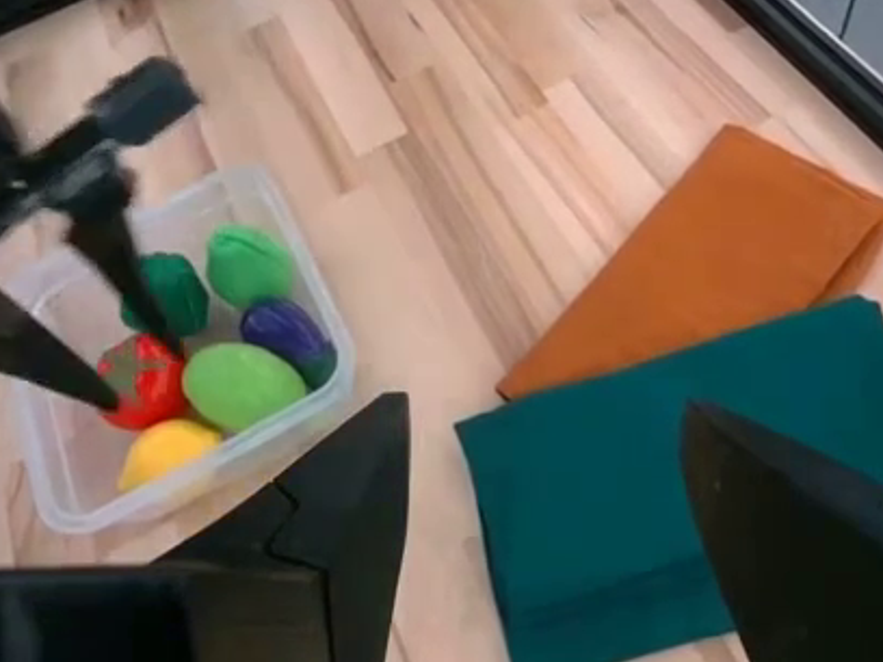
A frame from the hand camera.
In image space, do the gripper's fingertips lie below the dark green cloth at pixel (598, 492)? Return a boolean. False.
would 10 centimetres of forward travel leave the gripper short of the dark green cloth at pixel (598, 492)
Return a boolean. True
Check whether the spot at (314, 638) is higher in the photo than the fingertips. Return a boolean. False.
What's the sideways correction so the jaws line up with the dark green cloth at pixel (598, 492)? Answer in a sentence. Centering the tool tip on the dark green cloth at pixel (598, 492) calls for a sideways translation of 5.1 centimetres to the right.
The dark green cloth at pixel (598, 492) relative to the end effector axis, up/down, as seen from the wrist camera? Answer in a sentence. Seen from the wrist camera, the dark green cloth at pixel (598, 492) sits off the gripper axis vertically, at 15.1 centimetres down.
